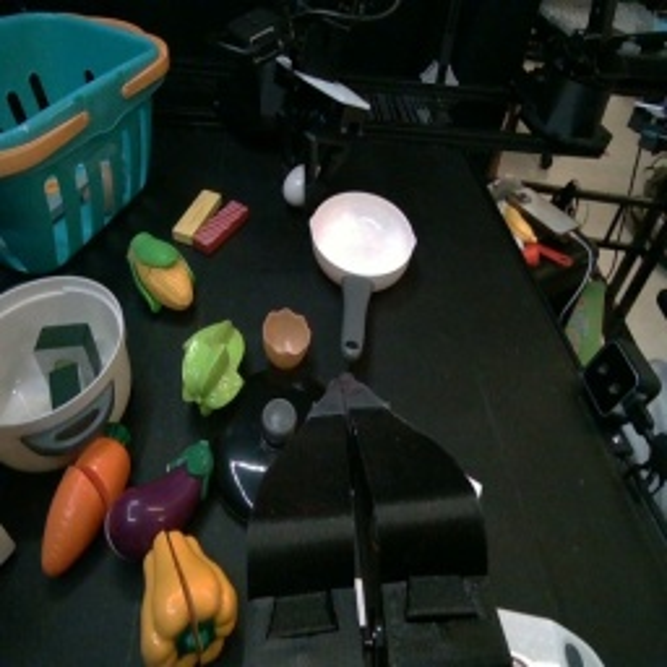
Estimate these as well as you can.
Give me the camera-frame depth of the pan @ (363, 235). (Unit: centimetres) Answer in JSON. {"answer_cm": 45.8}
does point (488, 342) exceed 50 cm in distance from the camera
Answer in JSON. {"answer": false}
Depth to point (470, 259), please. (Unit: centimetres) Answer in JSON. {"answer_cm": 48.0}
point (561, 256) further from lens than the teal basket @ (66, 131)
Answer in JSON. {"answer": true}
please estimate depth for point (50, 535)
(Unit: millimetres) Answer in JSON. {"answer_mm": 236}
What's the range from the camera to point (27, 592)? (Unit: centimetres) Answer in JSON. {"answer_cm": 24.2}
